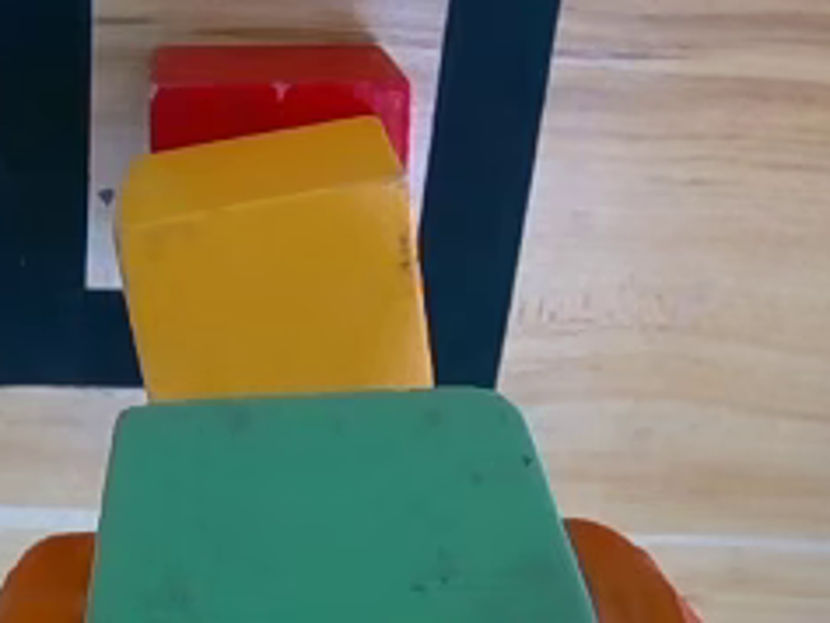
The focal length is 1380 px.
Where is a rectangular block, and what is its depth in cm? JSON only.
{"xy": [337, 610], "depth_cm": 11.0}
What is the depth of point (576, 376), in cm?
27.3
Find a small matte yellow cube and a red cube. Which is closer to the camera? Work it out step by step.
Small matte yellow cube: at (267, 264), depth ~ 17.8 cm
Red cube: at (208, 89), depth ~ 20.5 cm
Compare the depths: 17.8 < 20.5
Closer to the camera: small matte yellow cube
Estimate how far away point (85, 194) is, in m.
0.253
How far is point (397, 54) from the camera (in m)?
0.244
